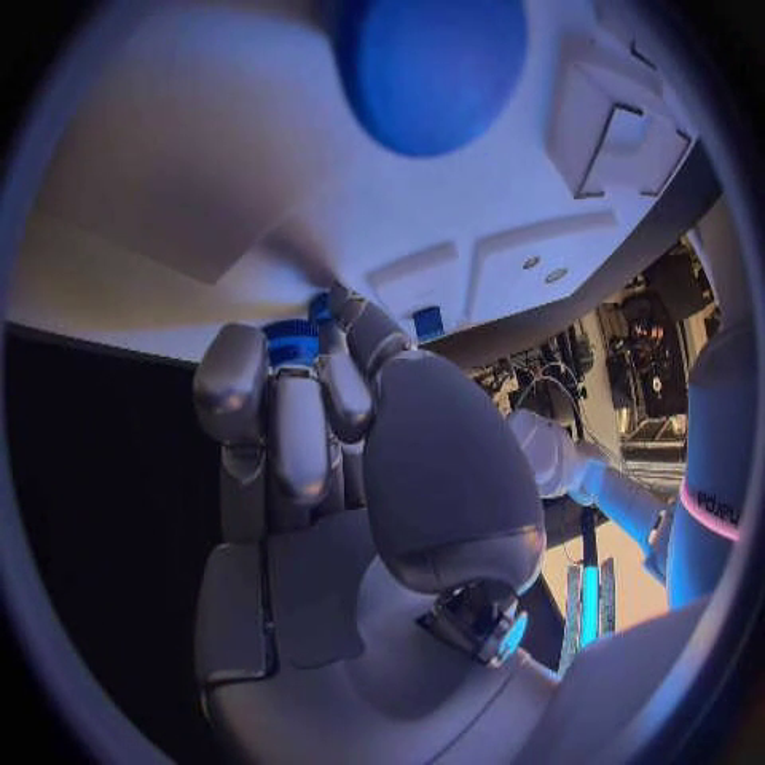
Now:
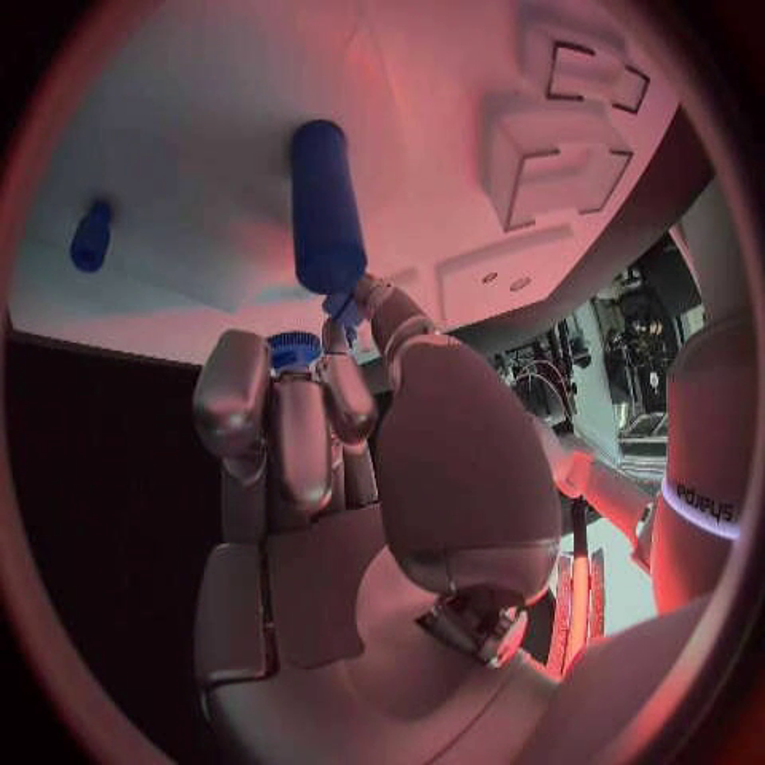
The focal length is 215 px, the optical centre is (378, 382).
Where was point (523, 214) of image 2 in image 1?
[596, 180]
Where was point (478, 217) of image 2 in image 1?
[536, 183]
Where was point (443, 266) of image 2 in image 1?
[485, 244]
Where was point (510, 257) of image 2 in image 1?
[558, 240]
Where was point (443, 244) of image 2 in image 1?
[492, 213]
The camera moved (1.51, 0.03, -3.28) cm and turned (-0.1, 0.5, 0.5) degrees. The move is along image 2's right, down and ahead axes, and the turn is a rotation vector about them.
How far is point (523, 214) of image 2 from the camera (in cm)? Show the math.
Same point in image 1: (596, 180)
Lens distortion: too large to triangulate
Depth ~ 7.6 cm
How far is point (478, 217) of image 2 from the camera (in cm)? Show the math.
Same point in image 1: (536, 183)
Lens distortion: too large to triangulate
Depth ~ 10.0 cm
